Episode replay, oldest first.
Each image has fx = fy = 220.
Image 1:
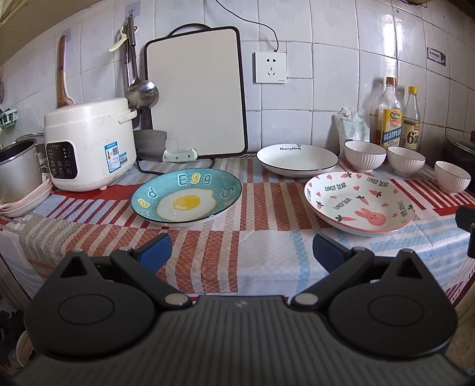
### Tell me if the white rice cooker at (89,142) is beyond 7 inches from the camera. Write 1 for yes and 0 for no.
1

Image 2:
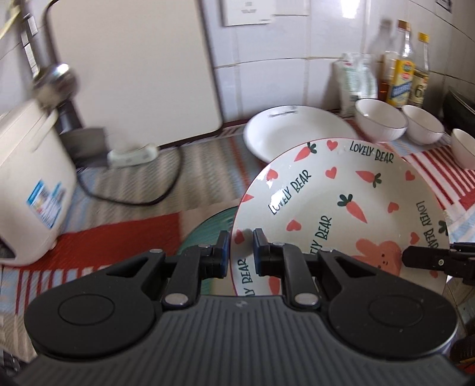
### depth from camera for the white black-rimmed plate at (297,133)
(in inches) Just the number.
15.8

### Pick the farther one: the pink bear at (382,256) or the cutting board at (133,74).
cutting board

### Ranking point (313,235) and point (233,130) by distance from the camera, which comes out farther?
point (233,130)

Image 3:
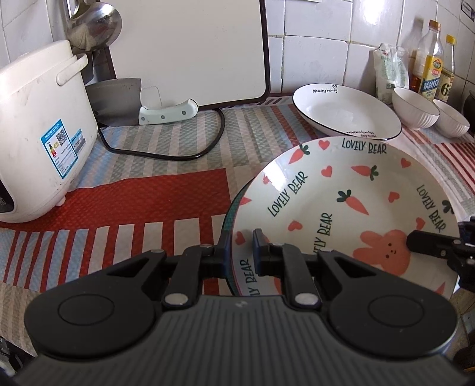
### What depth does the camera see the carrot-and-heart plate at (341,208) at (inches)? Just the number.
7.3

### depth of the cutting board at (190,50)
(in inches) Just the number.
12.1

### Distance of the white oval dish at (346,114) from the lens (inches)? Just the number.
14.2

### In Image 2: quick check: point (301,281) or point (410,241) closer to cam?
point (301,281)

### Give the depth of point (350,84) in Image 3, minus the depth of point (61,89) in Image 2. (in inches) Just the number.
7.0

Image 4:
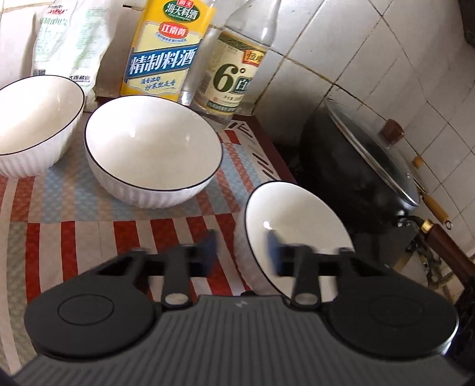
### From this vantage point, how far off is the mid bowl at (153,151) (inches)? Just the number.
7.8

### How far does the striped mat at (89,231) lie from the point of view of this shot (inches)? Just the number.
5.5

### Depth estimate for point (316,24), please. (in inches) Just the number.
11.1

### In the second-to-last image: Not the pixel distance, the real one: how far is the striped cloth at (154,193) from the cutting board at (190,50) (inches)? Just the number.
9.2

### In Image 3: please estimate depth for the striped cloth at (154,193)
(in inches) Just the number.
9.9

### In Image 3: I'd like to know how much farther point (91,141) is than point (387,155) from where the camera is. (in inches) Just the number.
4.5

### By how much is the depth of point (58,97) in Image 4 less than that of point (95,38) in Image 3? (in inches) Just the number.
3.3

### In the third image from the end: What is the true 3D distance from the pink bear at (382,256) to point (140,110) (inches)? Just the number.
15.9

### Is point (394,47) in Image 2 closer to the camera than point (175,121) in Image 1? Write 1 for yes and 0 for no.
1

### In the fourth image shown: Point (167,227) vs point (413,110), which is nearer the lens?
point (167,227)

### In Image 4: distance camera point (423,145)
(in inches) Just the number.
26.2

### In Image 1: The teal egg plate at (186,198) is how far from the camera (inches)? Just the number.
15.9

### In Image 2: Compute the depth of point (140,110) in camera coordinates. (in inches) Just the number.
13.7

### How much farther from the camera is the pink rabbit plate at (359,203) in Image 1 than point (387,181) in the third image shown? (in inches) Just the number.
7.0

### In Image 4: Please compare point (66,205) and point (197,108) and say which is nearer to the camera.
point (66,205)

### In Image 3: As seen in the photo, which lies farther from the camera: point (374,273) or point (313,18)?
point (313,18)

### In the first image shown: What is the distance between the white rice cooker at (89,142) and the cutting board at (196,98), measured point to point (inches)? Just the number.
11.8

